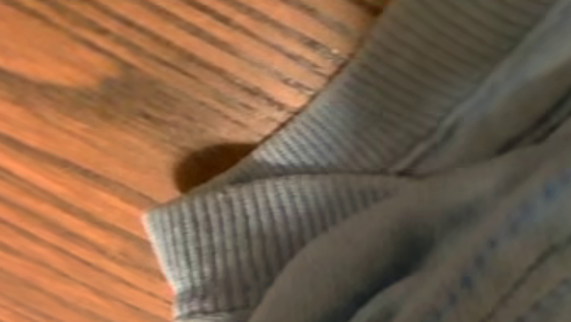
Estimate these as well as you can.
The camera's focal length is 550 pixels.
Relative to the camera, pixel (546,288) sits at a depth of 65 mm.
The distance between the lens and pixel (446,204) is 67 mm.
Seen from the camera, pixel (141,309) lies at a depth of 111 mm.
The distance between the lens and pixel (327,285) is 76 mm.
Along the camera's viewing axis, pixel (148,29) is 75 mm out.
